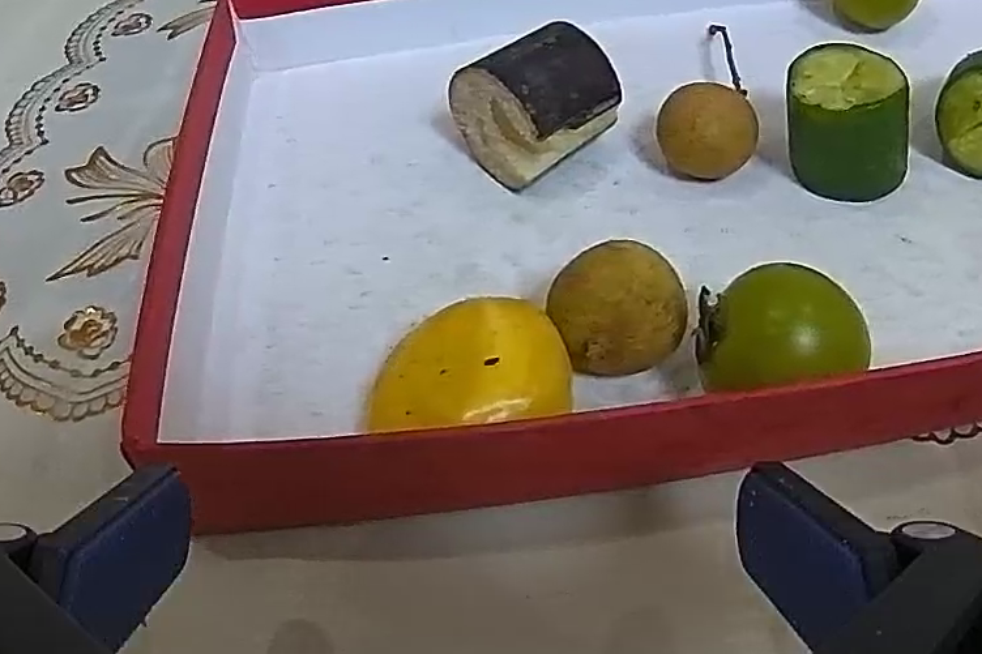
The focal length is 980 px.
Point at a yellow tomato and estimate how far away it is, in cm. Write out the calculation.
Position in the image: (485, 360)
Opposite edges: (380, 369), (567, 352)
Size in pixels = sqrt((567 - 380)^2 + (369 - 352)^2) = 188 px
Physical size: about 4.0 cm
Distance from the camera = focal length * physical size / size in pixels = 980 * 4.0 / 188 = 20.9 cm
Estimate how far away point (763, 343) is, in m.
0.186
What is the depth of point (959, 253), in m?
0.234
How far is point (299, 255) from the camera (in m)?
0.260
